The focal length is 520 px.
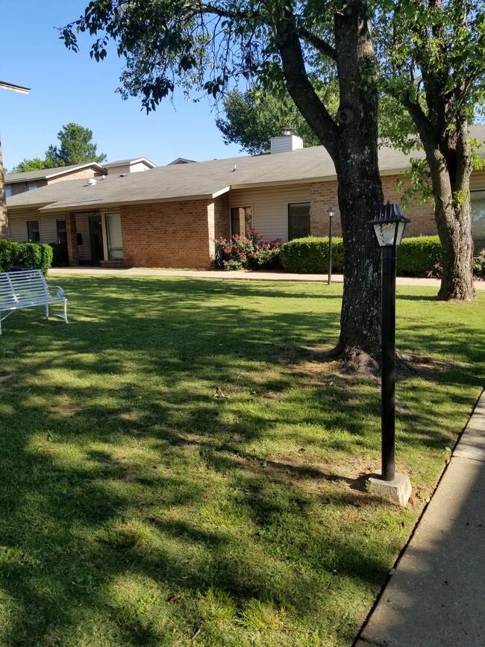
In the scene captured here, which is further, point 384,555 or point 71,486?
point 71,486

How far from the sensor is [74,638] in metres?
2.03

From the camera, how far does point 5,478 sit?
10.8 ft

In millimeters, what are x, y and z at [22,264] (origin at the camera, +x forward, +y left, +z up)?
(15781, 6727, 1799)

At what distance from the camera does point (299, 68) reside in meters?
5.63

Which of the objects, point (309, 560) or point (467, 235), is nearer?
point (309, 560)

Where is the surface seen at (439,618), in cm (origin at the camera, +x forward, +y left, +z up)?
(213, -81, -122)

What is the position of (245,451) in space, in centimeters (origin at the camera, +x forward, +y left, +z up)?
(367, -2, -91)

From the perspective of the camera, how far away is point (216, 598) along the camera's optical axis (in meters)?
2.24

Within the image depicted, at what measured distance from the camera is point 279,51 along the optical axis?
5.78m

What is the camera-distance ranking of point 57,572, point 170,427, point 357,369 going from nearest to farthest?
point 57,572 → point 170,427 → point 357,369

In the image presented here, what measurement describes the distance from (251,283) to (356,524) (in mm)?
12405

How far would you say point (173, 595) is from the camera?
2252 millimetres

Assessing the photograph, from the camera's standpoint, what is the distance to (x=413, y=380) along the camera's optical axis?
206 inches

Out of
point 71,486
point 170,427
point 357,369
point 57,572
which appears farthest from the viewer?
point 357,369

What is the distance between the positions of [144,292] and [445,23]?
8287 mm

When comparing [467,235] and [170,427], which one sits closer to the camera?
[170,427]

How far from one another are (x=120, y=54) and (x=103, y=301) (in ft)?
18.3

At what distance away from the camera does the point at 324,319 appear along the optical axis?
337 inches

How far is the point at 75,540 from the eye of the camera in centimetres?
263

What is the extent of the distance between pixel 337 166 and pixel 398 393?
2381mm

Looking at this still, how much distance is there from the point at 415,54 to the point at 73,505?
336 inches

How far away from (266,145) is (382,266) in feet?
171
